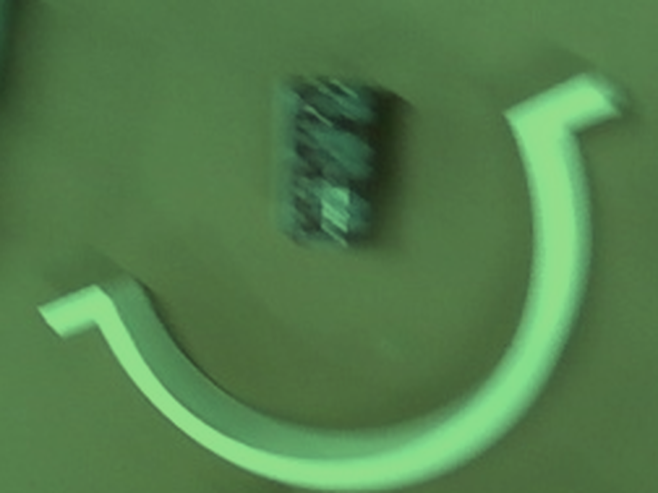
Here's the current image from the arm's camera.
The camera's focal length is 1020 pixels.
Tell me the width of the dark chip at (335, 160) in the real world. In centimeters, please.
3.1 cm
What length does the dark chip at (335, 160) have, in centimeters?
4.9 cm
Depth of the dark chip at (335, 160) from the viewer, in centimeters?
29.4 cm
